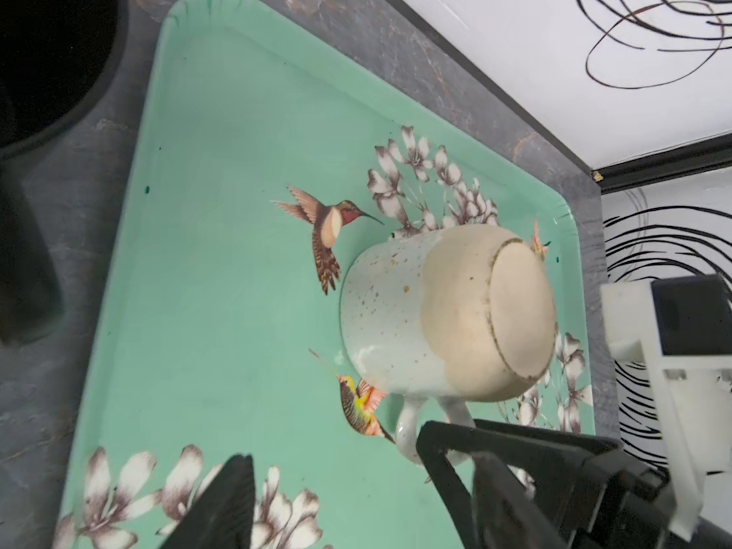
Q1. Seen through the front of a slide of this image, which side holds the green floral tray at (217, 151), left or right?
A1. left

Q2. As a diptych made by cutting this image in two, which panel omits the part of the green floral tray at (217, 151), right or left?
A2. right

